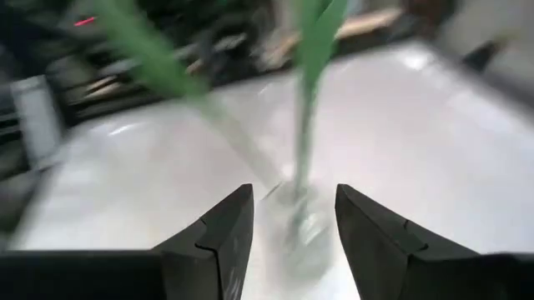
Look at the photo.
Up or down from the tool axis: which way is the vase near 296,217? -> Down.
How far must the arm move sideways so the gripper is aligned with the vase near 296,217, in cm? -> Right 2.1 cm.
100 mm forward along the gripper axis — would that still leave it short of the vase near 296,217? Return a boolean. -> True
